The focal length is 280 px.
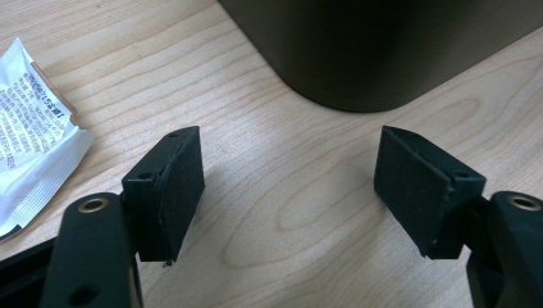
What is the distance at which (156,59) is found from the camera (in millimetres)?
130

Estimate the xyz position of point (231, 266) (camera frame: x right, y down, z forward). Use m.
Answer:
(-0.013, 0.037, 0.091)

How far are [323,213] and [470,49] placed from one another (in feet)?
0.280

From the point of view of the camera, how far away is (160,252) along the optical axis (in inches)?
2.68

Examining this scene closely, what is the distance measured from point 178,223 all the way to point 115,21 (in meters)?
0.122

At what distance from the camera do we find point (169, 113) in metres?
0.117

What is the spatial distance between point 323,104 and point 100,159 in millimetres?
92

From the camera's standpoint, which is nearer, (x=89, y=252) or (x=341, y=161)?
(x=89, y=252)

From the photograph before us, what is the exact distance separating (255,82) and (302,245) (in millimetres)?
72

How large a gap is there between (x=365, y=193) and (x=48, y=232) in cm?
11.4

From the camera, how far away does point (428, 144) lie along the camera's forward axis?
77mm

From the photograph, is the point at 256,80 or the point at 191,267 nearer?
the point at 191,267

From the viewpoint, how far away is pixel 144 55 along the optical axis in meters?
0.131

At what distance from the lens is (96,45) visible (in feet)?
0.438

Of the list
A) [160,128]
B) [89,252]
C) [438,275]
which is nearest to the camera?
[89,252]

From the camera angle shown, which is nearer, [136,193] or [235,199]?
[136,193]

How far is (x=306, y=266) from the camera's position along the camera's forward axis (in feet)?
0.301

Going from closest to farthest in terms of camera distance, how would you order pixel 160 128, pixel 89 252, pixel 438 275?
pixel 89 252
pixel 438 275
pixel 160 128

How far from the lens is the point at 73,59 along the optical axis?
0.129 metres

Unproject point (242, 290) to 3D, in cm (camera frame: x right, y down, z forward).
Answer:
(-0.9, 4.4, 8.8)

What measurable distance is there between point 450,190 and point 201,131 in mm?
88

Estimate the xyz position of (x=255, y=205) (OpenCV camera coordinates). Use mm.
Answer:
(-5, 19, 100)

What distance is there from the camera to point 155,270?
0.091m
